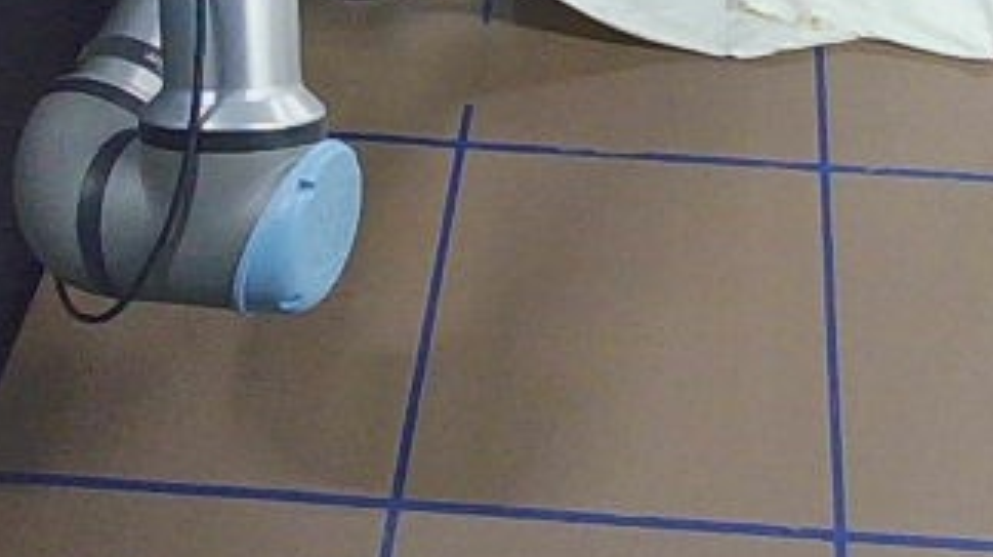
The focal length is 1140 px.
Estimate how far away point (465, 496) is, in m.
1.025
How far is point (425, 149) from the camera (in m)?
1.246
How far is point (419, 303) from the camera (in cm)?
113.4
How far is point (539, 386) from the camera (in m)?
1.084
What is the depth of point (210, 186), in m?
0.694
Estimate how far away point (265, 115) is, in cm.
70.0
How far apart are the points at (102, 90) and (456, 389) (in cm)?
44.8
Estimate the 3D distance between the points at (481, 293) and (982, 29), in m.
0.669
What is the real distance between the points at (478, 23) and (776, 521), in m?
0.673
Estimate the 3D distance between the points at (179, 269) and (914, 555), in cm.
66.5
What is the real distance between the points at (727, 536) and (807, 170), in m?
0.412
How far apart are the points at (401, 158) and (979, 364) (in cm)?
63.5
